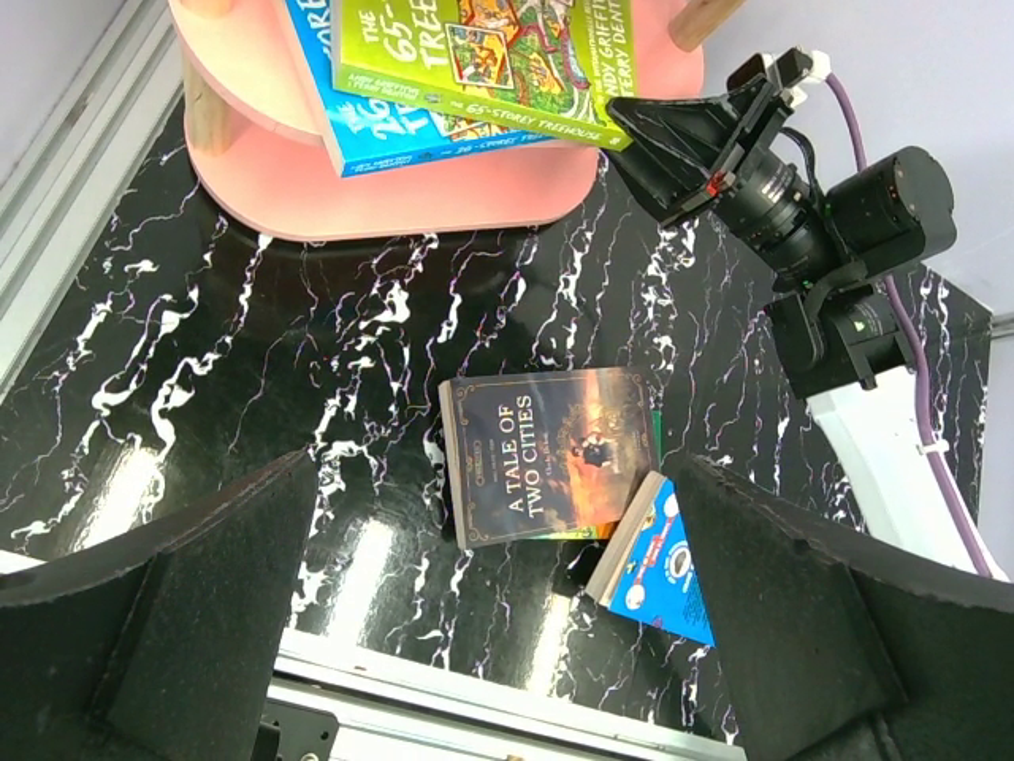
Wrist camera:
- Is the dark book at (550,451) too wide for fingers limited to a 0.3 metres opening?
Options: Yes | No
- No
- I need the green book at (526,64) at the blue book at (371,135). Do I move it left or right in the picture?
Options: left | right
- left
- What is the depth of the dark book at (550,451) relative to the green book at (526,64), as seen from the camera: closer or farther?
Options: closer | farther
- farther
